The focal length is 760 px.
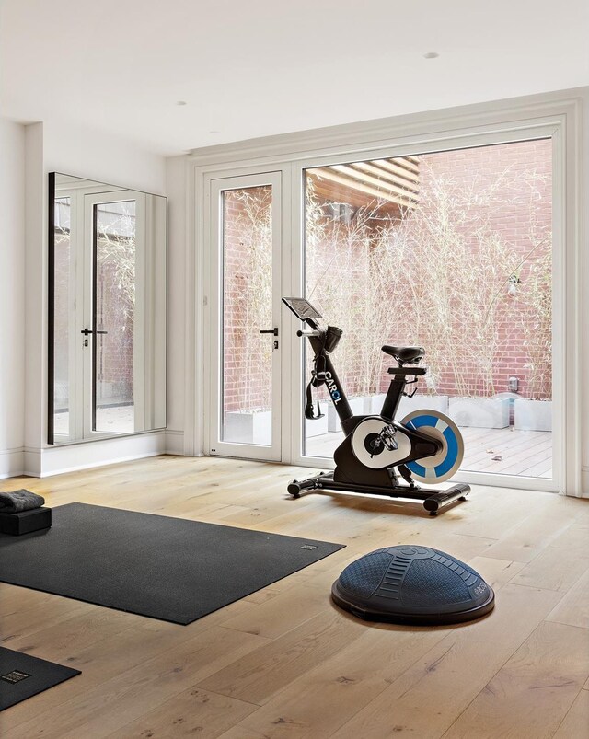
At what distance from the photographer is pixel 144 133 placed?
18.7ft

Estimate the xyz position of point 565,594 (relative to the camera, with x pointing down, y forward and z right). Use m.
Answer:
(0.87, 2.90, 1.04)

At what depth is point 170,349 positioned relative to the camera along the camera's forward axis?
6445 millimetres

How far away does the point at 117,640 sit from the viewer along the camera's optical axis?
8.04ft

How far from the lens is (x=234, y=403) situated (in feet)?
20.4

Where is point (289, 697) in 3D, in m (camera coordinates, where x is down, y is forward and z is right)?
(0.89, 2.05, -0.01)

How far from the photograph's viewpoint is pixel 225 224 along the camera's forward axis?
627 centimetres

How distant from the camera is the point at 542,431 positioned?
4973 millimetres

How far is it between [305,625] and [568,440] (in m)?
2.82

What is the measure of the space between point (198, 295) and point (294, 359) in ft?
3.45

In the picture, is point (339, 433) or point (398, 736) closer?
point (398, 736)

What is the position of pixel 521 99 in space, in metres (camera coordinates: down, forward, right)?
(-1.73, 4.85, 1.46)

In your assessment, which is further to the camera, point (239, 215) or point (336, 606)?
point (239, 215)

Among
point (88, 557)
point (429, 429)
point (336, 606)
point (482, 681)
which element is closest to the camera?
point (482, 681)

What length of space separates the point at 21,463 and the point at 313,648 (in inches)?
146

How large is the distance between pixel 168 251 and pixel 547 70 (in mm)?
3370

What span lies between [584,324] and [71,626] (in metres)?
3.53

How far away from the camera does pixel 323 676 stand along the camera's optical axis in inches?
85.9

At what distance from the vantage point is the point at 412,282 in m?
5.39

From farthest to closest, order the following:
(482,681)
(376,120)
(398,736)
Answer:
(376,120) > (482,681) > (398,736)

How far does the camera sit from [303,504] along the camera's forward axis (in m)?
4.53

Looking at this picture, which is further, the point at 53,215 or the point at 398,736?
the point at 53,215

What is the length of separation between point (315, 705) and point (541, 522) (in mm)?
2440
